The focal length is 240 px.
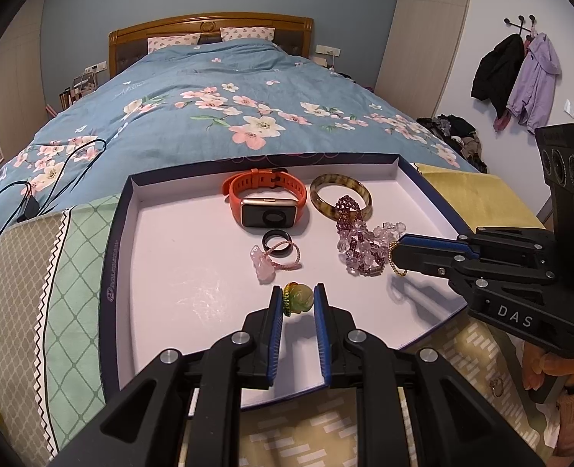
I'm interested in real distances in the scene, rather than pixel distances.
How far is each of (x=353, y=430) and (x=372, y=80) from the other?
2.851 m

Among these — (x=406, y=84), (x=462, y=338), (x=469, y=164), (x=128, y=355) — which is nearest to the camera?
(x=128, y=355)

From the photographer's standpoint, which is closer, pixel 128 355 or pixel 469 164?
pixel 128 355

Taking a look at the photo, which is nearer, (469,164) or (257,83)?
(469,164)

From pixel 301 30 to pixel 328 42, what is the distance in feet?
1.114

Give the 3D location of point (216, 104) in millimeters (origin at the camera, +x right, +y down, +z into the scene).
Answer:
(-174, -313, 496)

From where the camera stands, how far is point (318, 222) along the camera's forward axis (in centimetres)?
20.2

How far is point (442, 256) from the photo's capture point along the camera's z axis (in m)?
0.125

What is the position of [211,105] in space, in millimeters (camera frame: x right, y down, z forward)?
(-185, -307, 489)

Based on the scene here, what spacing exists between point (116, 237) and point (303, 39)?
224.5 cm

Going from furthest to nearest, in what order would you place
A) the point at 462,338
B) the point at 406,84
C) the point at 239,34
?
1. the point at 406,84
2. the point at 239,34
3. the point at 462,338

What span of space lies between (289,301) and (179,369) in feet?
0.235

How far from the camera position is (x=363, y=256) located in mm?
177

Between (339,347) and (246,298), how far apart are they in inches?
3.32

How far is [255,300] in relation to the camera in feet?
0.485

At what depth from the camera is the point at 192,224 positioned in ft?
0.600

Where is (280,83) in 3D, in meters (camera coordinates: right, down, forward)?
(-0.034, -0.670, 0.899)

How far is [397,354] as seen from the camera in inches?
2.82

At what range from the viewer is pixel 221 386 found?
56mm

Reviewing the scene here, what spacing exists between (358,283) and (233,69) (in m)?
1.283

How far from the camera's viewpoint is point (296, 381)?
0.379ft

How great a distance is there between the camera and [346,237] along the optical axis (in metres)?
0.184
